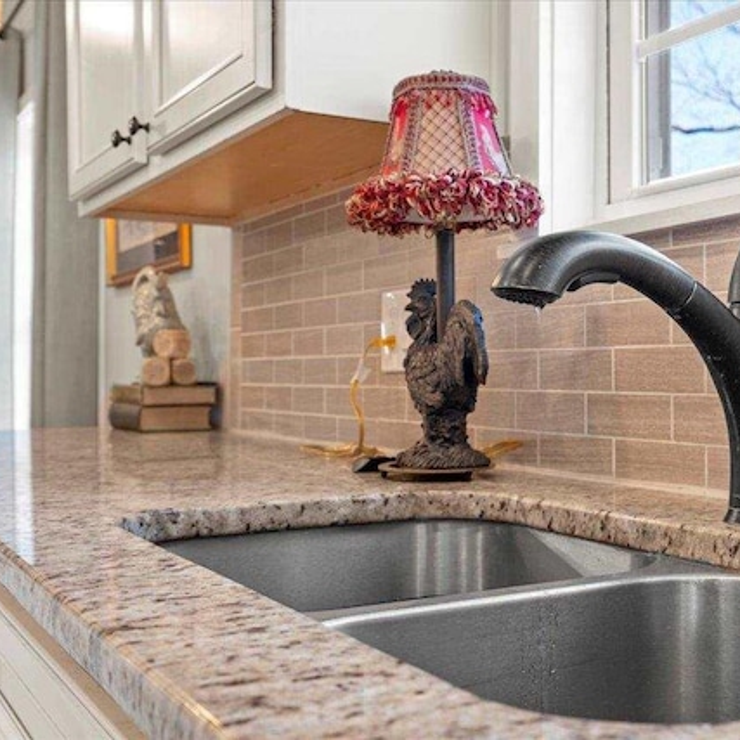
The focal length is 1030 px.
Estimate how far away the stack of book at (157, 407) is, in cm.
236.3
